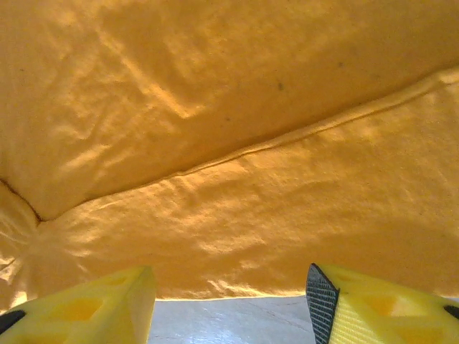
Relative to where the gripper currently aims, the orange cloth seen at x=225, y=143 lies 0.2 cm left and 0.8 cm up.
The orange cloth lies ahead of the gripper tips, along the gripper axis, by 10.8 cm.
